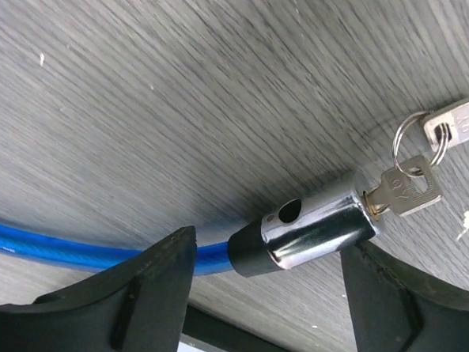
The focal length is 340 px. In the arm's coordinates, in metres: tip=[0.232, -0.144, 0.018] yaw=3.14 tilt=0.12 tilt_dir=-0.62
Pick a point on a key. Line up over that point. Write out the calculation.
Key: at (467, 115)
Spot straight below the gripper: (266, 232)
Offset right in the picture ≈ 0.063 m
Offset up in the picture ≈ 0.061 m
Picture right, in the arm's axes = (cos(yaw), sin(yaw)) = (cos(3.14), sin(3.14)) = (-1.000, 0.002)
Picture up, in the arm's axes = (-sin(yaw), cos(yaw)) = (-0.002, -1.000)
Move = offset right × picture right + offset up × picture up = 0.063 × (-1.000, 0.002) + 0.061 × (-0.002, -1.000) = (-0.063, -0.061) m
Target = tip + move = (0.232, -0.144) + (-0.063, -0.061) = (0.169, -0.205) m
Distance to move = √((-0.063)² + (-0.061)²) = 0.088 m
Lined up before moving (within 0.02 m)? 0.088 ≥ 0.02, so no
